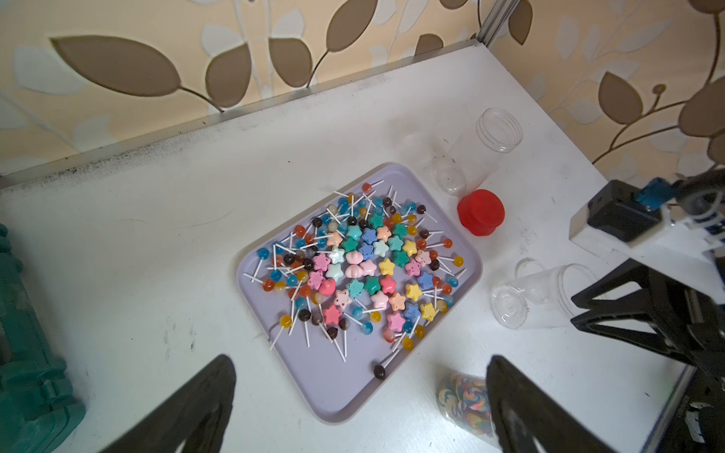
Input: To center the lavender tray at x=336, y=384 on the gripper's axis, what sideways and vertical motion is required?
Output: Move 3.0 centimeters to the left and 20.8 centimeters down.
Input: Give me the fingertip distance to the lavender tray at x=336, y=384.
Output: Around 24.6 centimeters, I'd say.
